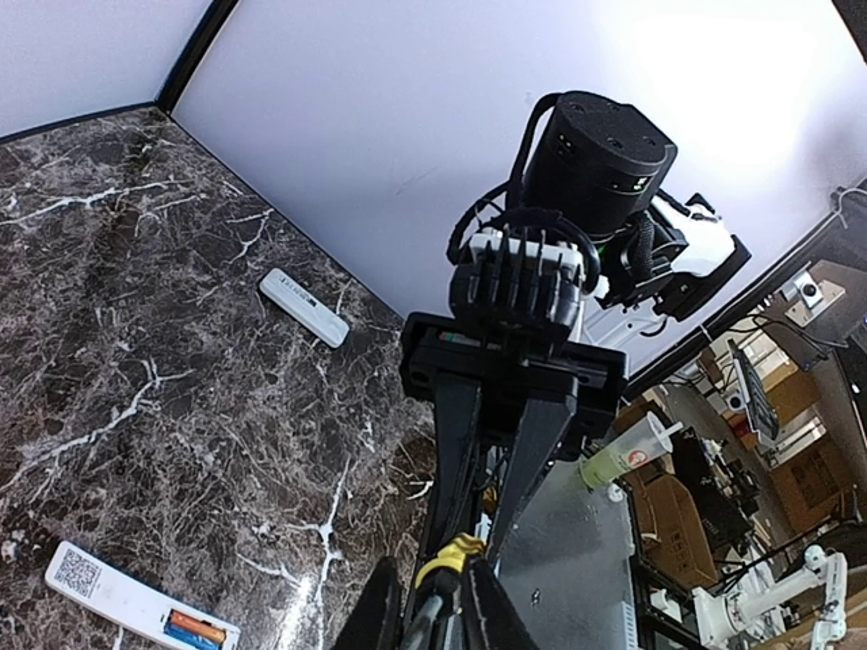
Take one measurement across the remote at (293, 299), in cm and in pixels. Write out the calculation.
Actual size ≈ 13.1 cm
Endpoints: (265, 276), (343, 339)
Apparent size = sqrt((343 - 265)^2 + (339 - 276)^2) = 100 px
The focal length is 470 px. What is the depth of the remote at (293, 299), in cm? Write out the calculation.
Depth = focal length * actual size / apparent size = 470 * 13.1 / 100 = 61.6 cm
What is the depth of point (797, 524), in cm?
375.6
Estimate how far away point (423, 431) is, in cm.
62.4
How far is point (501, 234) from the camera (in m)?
0.120
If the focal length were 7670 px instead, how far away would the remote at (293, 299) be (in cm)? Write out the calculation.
Depth = focal length * actual size / apparent size = 7670 * 13.1 / 100 = 1004.8 cm
